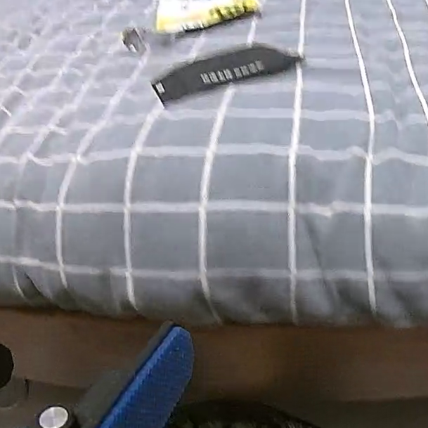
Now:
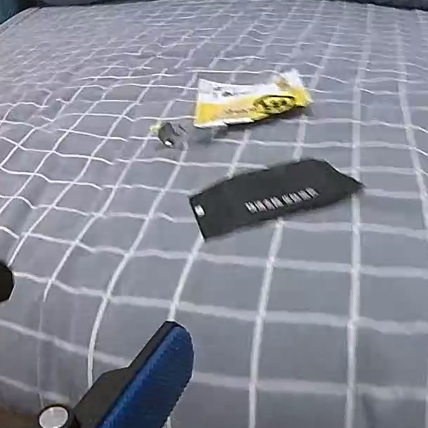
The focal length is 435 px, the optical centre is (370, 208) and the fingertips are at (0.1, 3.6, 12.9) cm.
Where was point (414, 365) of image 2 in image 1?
[351, 188]
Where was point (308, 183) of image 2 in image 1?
[257, 59]
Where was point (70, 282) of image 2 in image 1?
[43, 156]
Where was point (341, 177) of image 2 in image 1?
[287, 55]
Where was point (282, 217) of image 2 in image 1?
[232, 83]
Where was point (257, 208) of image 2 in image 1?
[210, 79]
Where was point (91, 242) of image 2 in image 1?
[63, 124]
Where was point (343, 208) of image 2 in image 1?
[287, 74]
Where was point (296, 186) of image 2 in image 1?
[246, 61]
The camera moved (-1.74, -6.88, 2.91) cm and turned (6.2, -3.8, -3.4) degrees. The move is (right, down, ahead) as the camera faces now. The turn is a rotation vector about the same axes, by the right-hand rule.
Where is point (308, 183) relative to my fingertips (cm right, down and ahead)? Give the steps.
Match in image 1: (257, 59)
Lens distortion: too large to triangulate
Depth by eye ≈ 31.4 cm
Right of the camera = (x - centre x) * depth / focal length = (308 - 370) * 31.4 / 435 = -4.5 cm
Down from the camera = (y - centre y) * depth / focal length = (183 - 208) * 31.4 / 435 = -1.8 cm
From the fingertips = (right, down, depth) - fingertips = (-4.5, -1.8, 31.4) - (0.1, 3.6, 12.9) = (-4.6, -5.4, 18.5) cm
Between the fingers? no
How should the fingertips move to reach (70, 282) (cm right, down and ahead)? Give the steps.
Match in image 1: (43, 156)
Lens distortion: too large to triangulate
Depth by eye ≈ 22.3 cm
Right of the camera ≈ -18.9 cm
Down from the camera ≈ 4.7 cm
From the fingertips = (right, down, depth) - fingertips = (-18.9, 4.7, 22.3) - (0.1, 3.6, 12.9) = (-19.0, 1.1, 9.4) cm
Between the fingers? no
